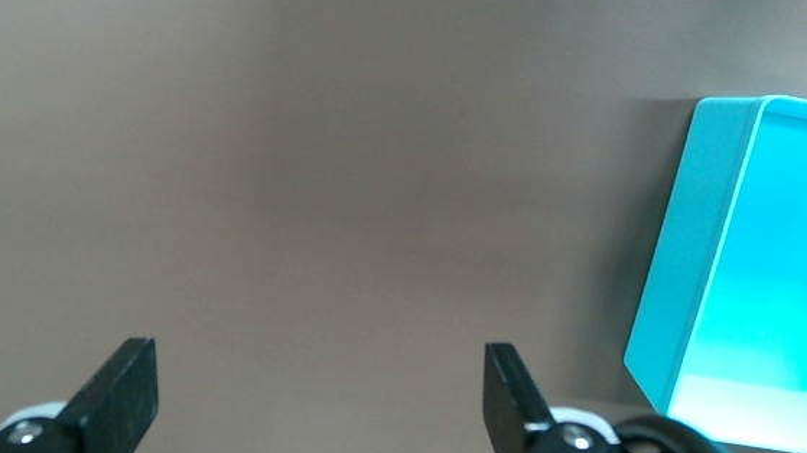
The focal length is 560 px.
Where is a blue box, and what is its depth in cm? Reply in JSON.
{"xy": [722, 357], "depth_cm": 60.8}
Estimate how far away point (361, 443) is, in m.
0.613
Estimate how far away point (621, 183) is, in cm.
57.1
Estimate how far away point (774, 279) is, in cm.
59.5
